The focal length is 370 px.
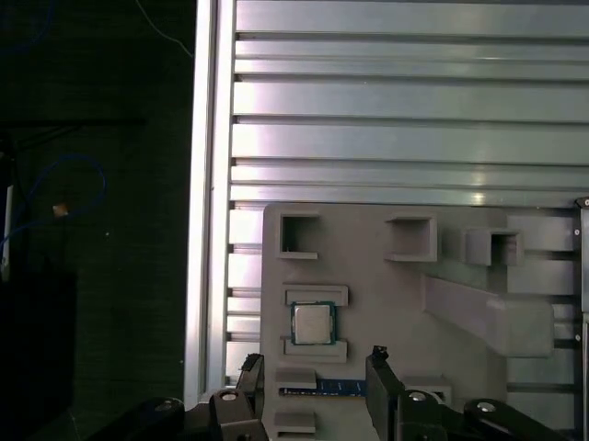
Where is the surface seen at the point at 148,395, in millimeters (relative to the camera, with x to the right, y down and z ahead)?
(-468, 552, 1171)

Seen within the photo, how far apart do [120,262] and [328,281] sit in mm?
1059

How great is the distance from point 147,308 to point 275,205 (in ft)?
3.31

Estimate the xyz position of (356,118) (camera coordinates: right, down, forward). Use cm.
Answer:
(5.9, -9.9, 33.7)

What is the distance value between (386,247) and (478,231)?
7.6cm

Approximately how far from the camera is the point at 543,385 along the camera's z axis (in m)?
0.33

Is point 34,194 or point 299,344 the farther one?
point 34,194

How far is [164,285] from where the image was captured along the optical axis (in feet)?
3.88

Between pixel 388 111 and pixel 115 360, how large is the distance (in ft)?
3.95

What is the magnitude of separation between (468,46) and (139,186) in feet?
3.60

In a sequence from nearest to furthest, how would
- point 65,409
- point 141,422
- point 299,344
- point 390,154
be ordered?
point 141,422, point 299,344, point 390,154, point 65,409

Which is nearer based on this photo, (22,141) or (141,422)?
(141,422)

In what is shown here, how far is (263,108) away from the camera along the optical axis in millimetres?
339

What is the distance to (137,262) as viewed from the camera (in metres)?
1.19

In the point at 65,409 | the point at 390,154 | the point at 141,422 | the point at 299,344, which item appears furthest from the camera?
the point at 65,409

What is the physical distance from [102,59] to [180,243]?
0.69 meters

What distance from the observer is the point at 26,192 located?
1221 mm

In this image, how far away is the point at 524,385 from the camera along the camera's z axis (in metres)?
0.33

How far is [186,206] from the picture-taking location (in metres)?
1.19

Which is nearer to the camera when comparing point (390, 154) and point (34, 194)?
point (390, 154)

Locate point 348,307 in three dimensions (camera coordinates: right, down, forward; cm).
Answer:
(4.9, 7.3, 32.3)

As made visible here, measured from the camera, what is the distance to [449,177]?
1.092 ft

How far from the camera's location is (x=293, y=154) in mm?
337
